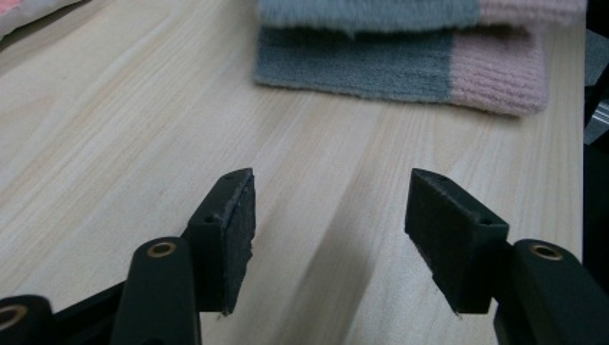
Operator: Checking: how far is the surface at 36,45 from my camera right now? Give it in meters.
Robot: Approximately 0.144 m.
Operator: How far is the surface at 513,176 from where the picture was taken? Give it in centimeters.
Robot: Maybe 15.0 cm.
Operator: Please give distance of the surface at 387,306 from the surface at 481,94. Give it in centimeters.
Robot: Around 11.3 cm.
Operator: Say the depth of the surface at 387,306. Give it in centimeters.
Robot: I'd say 11.4 cm.
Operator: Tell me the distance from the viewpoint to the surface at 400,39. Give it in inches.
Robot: Its depth is about 6.2 in.
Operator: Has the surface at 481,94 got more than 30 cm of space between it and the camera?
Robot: No.
